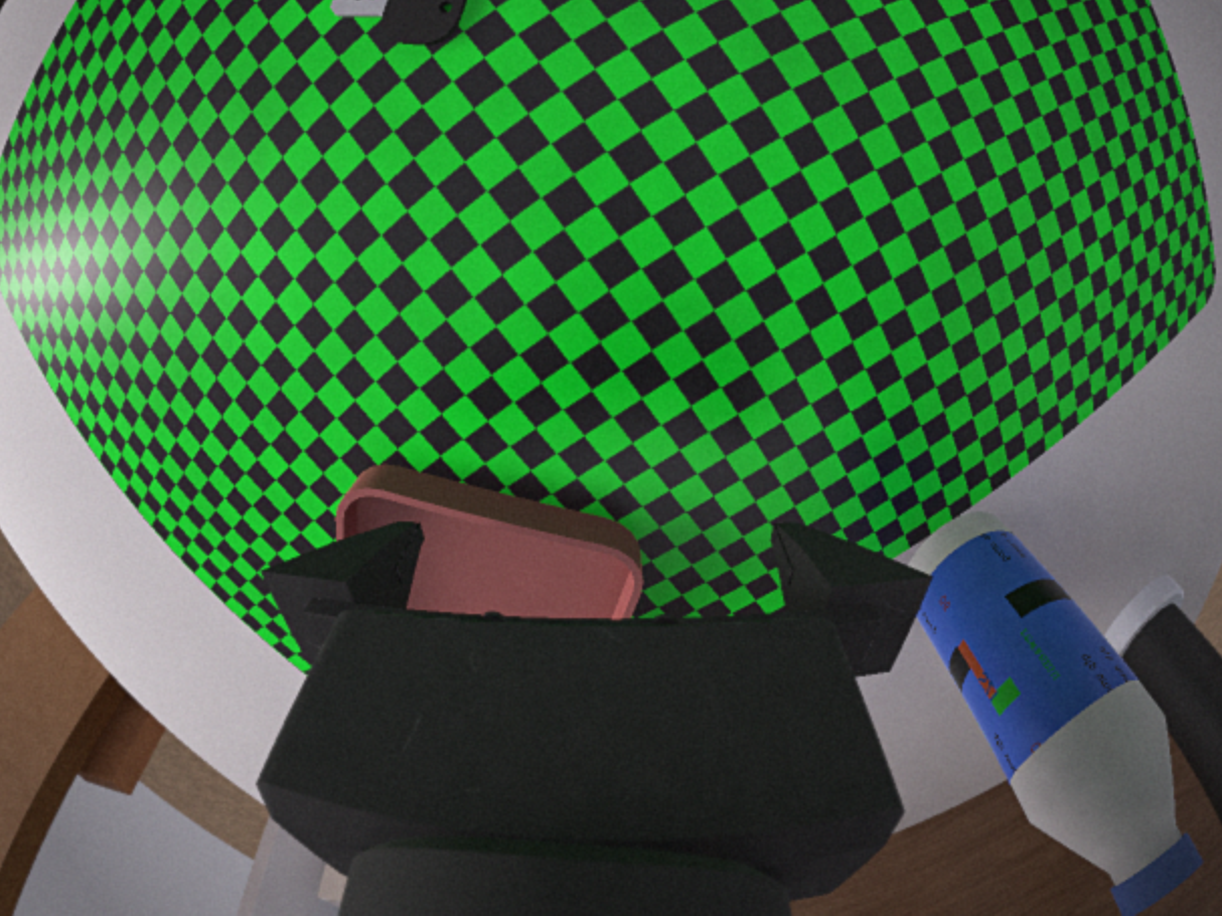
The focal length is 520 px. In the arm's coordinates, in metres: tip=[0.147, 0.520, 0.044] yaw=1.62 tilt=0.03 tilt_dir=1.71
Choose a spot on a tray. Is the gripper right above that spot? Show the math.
Tray: at (494, 556)
Spot straight below the gripper: (595, 479)
Gap right in the picture ≈ -0.039 m
Gap up in the picture ≈ -0.032 m
Picture right, in the arm's axes = (cos(yaw), sin(yaw)) = (cos(1.62), sin(1.62)) = (-0.049, 0.999)
Picture up, in the arm's axes = (-sin(yaw), cos(yaw)) = (-0.999, -0.049)
Move = gap right × picture right + gap up × picture up = -0.039 × (-0.049, 0.999) + (-0.032) × (-0.999, -0.049) = (0.034, -0.037) m
Target = tip + move = (0.147, 0.520) + (0.034, -0.037) = (0.181, 0.483) m
Distance to move = √(0.034² + (-0.037)²) = 0.050 m
Lined up (within 0.02 m)? 0.050 ≥ 0.02, so no
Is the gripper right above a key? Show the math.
Key: at (413, 7)
Spot straight below the gripper: (595, 479)
Gap right in the picture ≈ -0.051 m
Gap up in the picture ≈ 0.154 m
Picture right, in the arm's axes = (cos(yaw), sin(yaw)) = (cos(1.62), sin(1.62)) = (-0.049, 0.999)
Picture up, in the arm's axes = (-sin(yaw), cos(yaw)) = (-0.999, -0.049)
Move = gap right × picture right + gap up × picture up = -0.051 × (-0.049, 0.999) + 0.154 × (-0.999, -0.049) = (-0.151, -0.058) m
Target = tip + move = (0.147, 0.520) + (-0.151, -0.058) = (-0.004, 0.462) m
Distance to move = √((-0.151)² + (-0.058)²) = 0.162 m
Lined up (within 0.02 m)? 0.162 ≥ 0.02, so no
